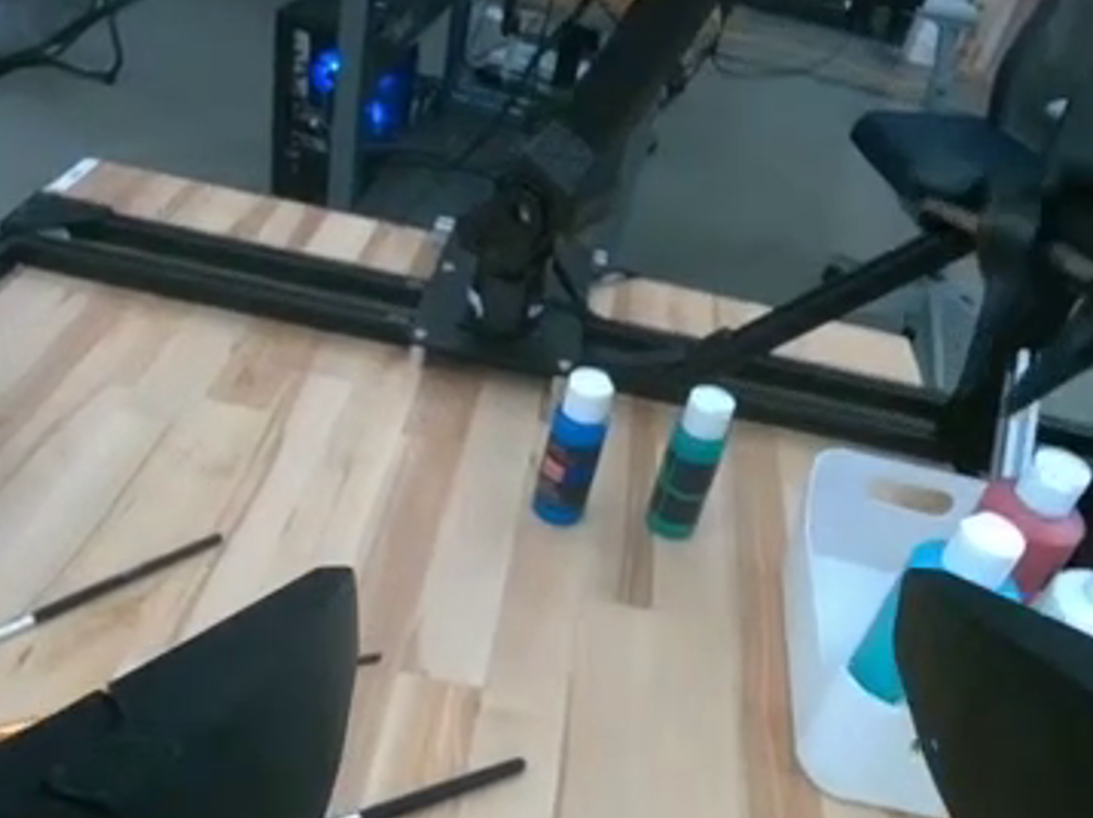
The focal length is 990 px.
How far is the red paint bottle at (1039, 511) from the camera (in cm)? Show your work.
Actual size ≈ 4.4 cm
Edges: (1017, 480), (1071, 555)
Apparent size = sqrt((1071 - 1017)^2 + (555 - 480)^2) = 92 px
Distance from the camera = focal length * actual size / apparent size = 990 * 4.4 / 92 = 47.3 cm
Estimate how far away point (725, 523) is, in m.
0.651
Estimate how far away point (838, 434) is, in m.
0.750
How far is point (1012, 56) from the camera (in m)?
2.352
